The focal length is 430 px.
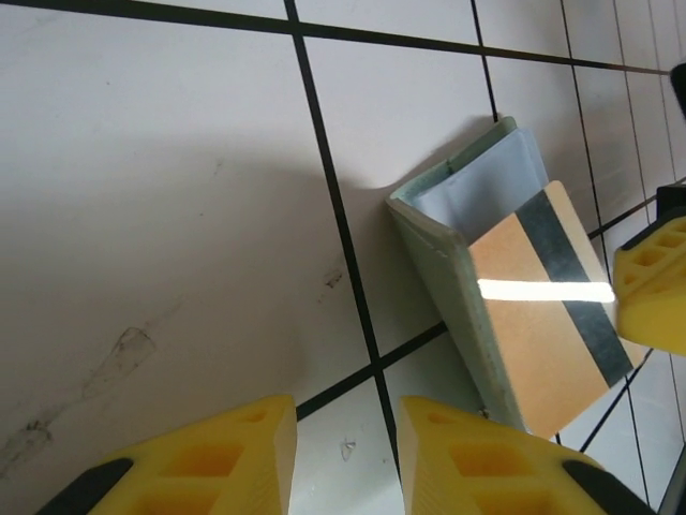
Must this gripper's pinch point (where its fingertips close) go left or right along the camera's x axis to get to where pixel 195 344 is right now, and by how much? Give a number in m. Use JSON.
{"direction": "left", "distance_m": 0.034}

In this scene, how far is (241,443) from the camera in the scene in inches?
2.74

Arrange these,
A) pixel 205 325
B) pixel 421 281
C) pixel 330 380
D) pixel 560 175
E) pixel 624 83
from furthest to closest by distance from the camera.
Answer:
pixel 624 83 > pixel 560 175 > pixel 421 281 > pixel 330 380 > pixel 205 325

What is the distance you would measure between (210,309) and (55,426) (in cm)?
3.6

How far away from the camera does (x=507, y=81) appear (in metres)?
0.192

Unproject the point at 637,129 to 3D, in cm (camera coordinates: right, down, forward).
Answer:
(22.3, -9.8, 31.6)

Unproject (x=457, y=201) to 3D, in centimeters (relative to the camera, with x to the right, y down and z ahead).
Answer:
(3.9, -2.0, 14.4)

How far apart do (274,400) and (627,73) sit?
0.358 metres

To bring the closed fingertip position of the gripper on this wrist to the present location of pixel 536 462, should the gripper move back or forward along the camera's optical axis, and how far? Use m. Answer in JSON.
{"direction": "back", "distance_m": 0.031}

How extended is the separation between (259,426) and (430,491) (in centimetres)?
3.1

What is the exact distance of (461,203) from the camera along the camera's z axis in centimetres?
14.5

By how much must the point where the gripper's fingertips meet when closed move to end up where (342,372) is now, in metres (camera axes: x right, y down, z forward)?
(-0.001, -0.002, 0.026)

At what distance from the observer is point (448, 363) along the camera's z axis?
150 mm

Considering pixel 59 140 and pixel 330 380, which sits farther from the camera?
pixel 330 380

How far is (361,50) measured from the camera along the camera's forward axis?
13.3cm

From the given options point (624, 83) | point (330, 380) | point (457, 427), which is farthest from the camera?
point (624, 83)

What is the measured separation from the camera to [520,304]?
0.451ft

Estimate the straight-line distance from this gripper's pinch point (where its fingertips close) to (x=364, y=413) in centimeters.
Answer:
3.2

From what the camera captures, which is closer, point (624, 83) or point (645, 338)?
point (645, 338)

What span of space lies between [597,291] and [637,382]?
0.589ft

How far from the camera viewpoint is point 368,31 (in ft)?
0.446

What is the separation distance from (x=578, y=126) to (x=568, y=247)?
0.137 meters

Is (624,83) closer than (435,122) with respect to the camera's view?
No

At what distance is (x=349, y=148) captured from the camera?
0.127m

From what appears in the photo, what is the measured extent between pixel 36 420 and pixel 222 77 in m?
0.082

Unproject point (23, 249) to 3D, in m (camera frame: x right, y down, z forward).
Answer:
(-0.057, -0.002, 0.075)

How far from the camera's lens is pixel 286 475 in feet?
0.277
